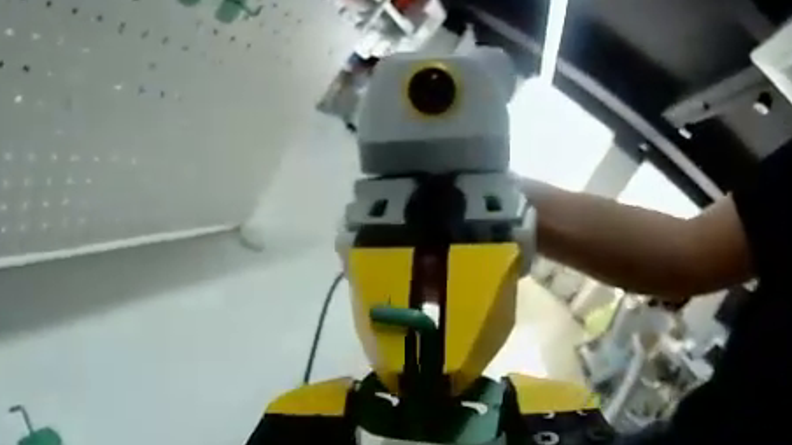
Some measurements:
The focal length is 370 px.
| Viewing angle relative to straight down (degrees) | 73° |
